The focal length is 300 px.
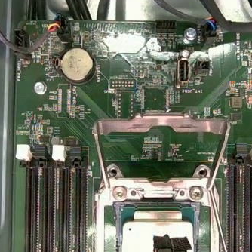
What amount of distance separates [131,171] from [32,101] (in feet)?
0.250

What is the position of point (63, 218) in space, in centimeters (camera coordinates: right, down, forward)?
(-3.8, 5.7, 18.6)

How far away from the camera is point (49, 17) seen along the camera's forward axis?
0.214 m

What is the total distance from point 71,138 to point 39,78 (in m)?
0.044

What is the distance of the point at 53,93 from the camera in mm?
193

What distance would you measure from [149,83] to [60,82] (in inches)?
2.23

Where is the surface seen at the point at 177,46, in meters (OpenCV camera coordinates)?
(0.033, -0.051, 0.189)

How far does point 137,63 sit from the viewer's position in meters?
0.190

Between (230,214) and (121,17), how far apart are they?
149 mm

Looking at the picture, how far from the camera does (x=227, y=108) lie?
0.604ft

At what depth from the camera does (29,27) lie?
0.197m

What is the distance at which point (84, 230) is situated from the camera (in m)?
0.184

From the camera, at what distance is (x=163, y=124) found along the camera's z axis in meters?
0.185

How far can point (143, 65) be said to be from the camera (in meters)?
0.190
